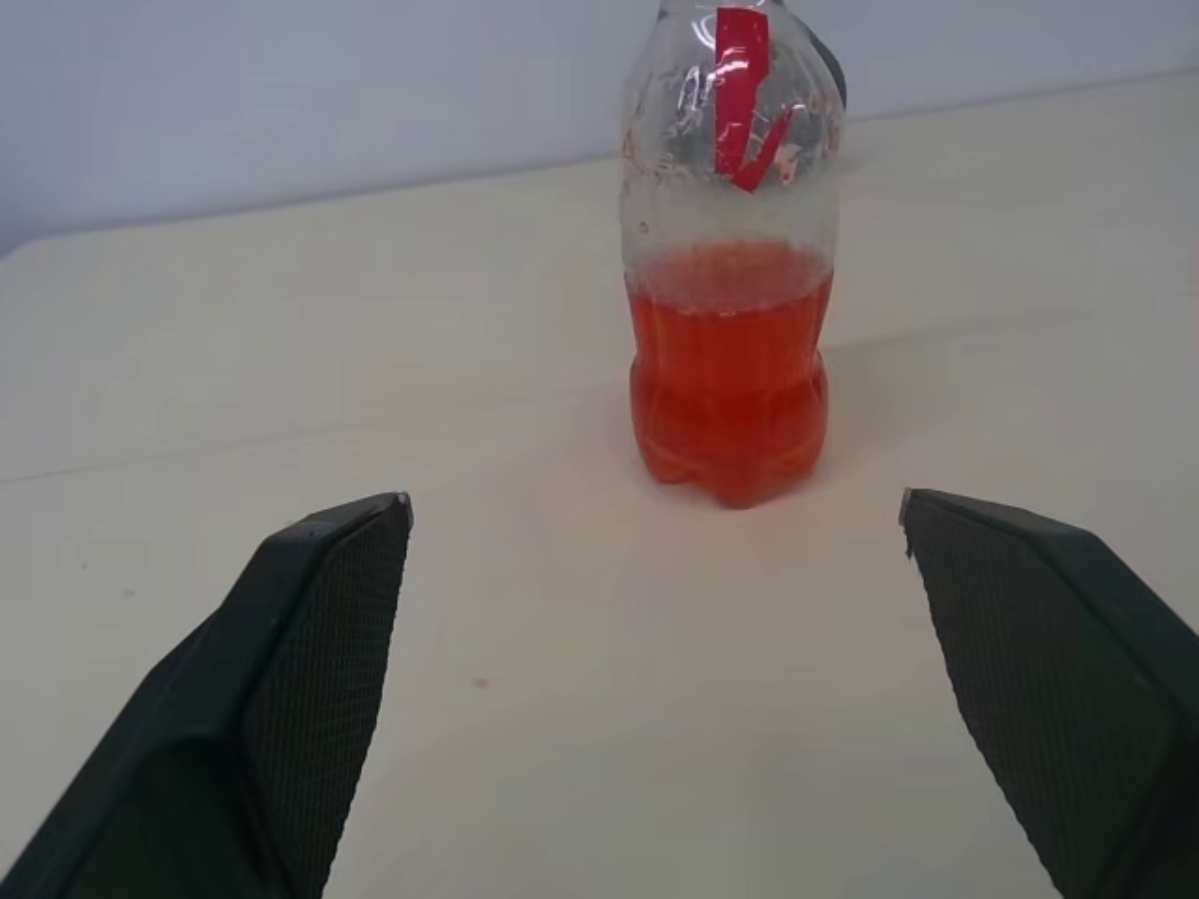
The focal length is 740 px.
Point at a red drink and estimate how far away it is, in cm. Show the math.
Position in the image: (731, 388)
Endpoints: (632, 373), (823, 373)
Apparent size = 823 - 632 = 191 px
Real size ≈ 5.8 cm
Depth = focal length × real size / apparent size = 740 × 5.8 / 191 = 22.5 cm
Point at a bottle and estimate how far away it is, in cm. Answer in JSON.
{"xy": [735, 102], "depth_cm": 17.0}
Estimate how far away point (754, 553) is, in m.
0.220
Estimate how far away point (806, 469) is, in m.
0.236
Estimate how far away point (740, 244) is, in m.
0.186
